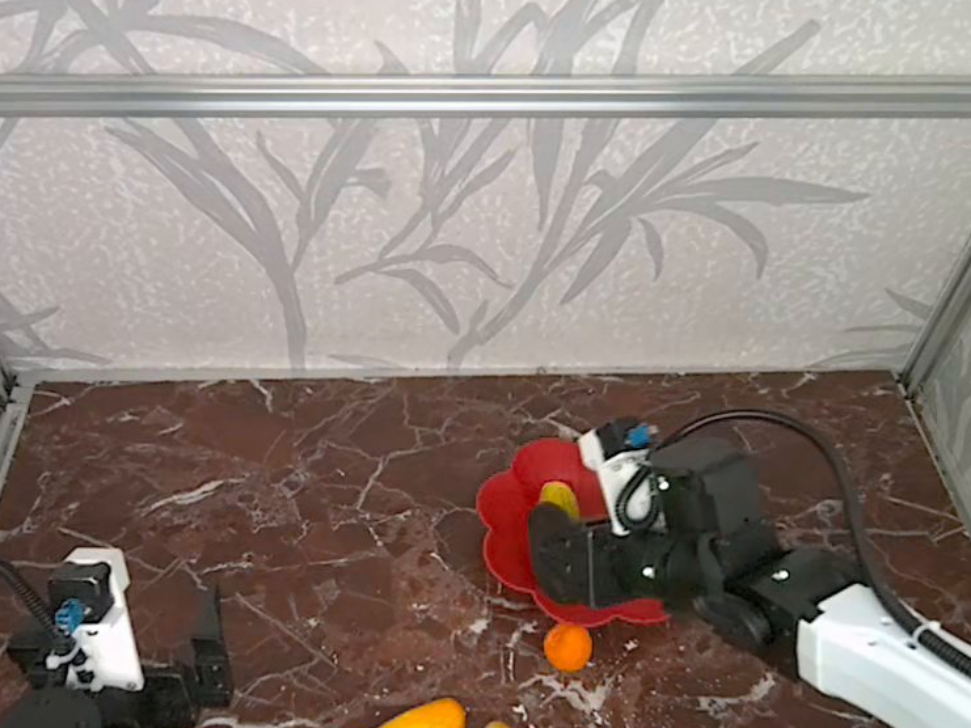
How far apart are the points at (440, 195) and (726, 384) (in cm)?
44.5
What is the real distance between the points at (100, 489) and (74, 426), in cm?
11.0
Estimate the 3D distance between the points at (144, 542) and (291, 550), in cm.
16.4
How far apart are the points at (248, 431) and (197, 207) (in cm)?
27.1
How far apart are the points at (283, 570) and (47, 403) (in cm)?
40.9
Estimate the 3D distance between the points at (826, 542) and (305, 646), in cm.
58.5
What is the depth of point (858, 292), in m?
1.197
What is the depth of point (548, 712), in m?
0.951
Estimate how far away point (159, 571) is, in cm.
105.1
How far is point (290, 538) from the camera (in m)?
1.084
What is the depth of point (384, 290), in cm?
118.2
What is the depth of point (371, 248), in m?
1.138
